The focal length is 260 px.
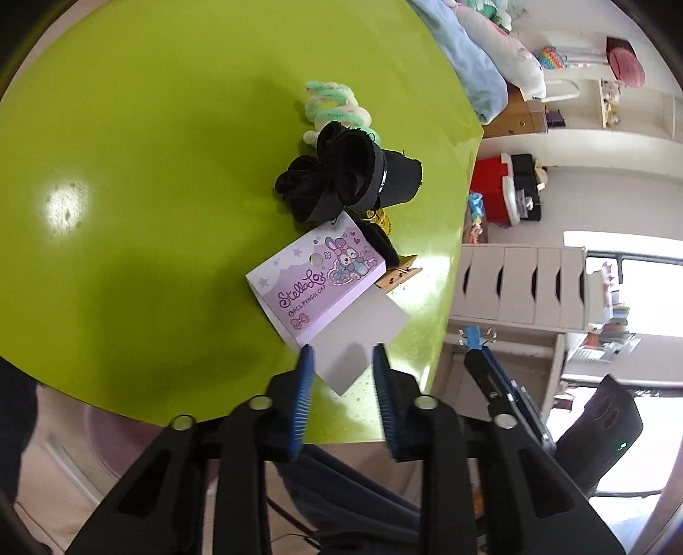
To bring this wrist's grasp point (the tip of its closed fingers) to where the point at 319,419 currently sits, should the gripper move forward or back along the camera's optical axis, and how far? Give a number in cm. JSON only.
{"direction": "forward", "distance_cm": 2.3}

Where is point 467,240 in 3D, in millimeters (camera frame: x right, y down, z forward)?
(624, -244, 1218)

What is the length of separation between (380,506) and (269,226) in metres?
0.35

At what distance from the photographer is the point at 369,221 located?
0.523 ft

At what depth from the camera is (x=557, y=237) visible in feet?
4.10

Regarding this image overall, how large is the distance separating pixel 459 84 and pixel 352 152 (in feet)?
1.55

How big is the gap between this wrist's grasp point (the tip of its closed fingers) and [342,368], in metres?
0.009

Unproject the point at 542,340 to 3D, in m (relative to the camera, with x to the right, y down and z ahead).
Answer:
(0.739, 0.191, 0.764)

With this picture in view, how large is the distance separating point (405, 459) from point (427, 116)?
1.044ft

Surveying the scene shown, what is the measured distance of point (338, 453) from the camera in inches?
29.67

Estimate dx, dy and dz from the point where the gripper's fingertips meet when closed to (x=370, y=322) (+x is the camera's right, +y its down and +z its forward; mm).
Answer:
(14, -17, 6)

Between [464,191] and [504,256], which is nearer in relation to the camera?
[464,191]

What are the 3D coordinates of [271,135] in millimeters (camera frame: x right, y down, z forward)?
(-38, -80, 116)

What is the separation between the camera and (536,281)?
80.1 cm

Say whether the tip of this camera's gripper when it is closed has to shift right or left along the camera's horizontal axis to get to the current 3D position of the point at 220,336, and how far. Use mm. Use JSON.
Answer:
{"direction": "left", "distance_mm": 55}

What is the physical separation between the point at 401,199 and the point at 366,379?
0.13 meters

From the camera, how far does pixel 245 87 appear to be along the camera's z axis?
99 millimetres

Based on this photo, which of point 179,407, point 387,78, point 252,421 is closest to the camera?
point 252,421

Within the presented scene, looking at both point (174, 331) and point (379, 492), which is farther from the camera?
point (379, 492)

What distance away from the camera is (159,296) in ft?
0.28

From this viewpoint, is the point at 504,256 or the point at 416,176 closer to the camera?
the point at 416,176

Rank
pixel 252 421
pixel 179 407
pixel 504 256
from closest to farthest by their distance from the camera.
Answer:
pixel 252 421, pixel 179 407, pixel 504 256

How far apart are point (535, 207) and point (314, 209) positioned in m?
1.82

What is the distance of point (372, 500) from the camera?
26.3 centimetres

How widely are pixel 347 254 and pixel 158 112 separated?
118 millimetres

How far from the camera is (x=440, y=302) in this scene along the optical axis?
0.915 ft

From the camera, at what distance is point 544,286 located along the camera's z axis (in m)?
0.77
